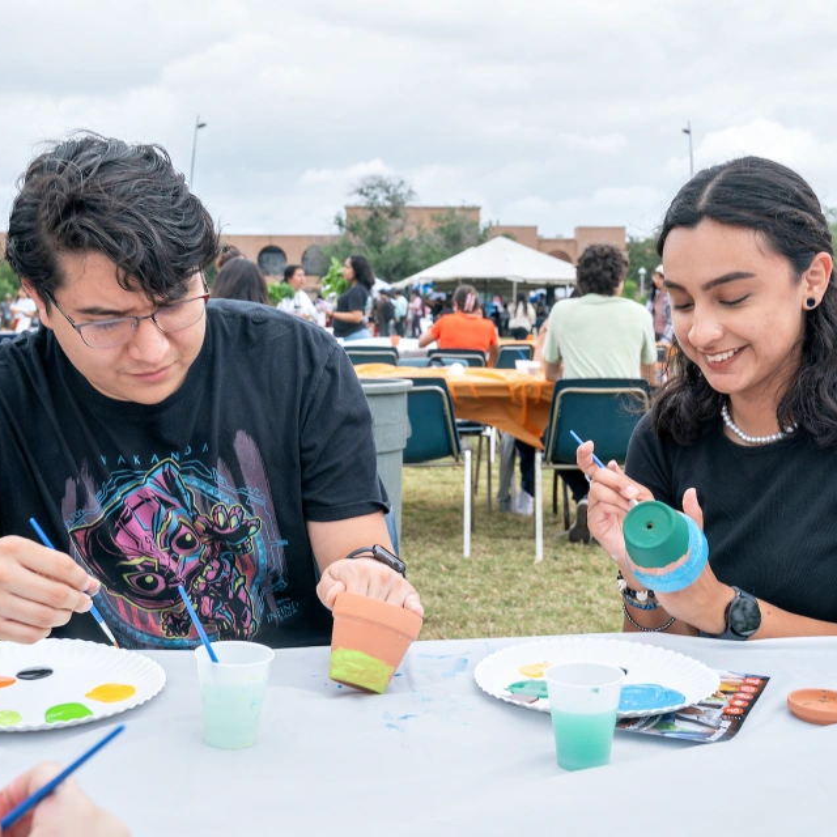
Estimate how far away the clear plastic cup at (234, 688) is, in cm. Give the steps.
Edge pixels: (233, 640), (233, 749)
True size ≈ 12.0 cm
Size in the image = 749 − 640 = 109 px
Focal length ≈ 970 px
Distance = focal length × true size ÷ size in the image = 970 × 12.0 ÷ 109 = 106.8 cm
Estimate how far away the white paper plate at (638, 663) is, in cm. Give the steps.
Edge pixels: (475, 666), (718, 686)
True size ≈ 32.6 cm
Size in the image = √((718 − 475)² + (686 − 666)²) = 244 px
Distance = focal length × true size ÷ size in the image = 970 × 32.6 ÷ 244 = 129.6 cm
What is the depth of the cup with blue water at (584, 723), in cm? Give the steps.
Edge pixels: (584, 662), (584, 768)
True size ≈ 11.1 cm
Size in the image = 768 − 662 = 106 px
Distance = focal length × true size ÷ size in the image = 970 × 11.1 ÷ 106 = 101.6 cm
